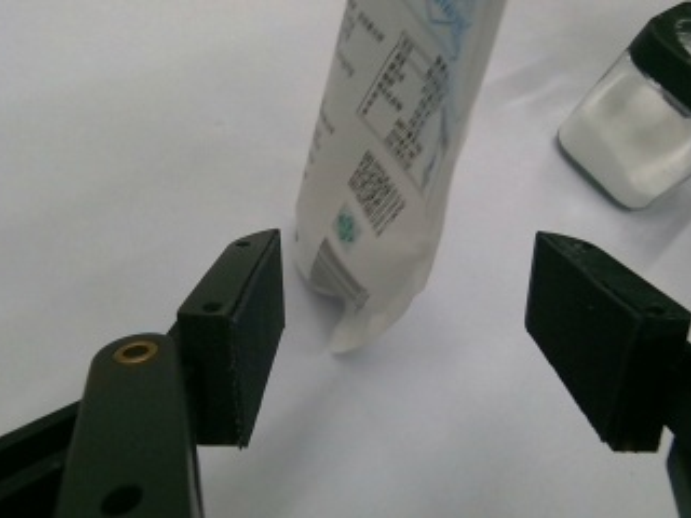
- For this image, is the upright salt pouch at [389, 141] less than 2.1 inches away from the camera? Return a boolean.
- False
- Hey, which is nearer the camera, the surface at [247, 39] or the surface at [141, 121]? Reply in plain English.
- Of the two, the surface at [247, 39] and the surface at [141, 121], the one nearest the camera is the surface at [141, 121].
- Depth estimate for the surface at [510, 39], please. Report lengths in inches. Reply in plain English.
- From where the picture was taken, the surface at [510, 39] is about 13.3 inches away.
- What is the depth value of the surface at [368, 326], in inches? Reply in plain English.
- The estimated depth of the surface at [368, 326] from the camera is 6.5 inches.
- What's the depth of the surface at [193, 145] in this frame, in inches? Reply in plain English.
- Looking through the camera, the surface at [193, 145] is about 8.7 inches away.
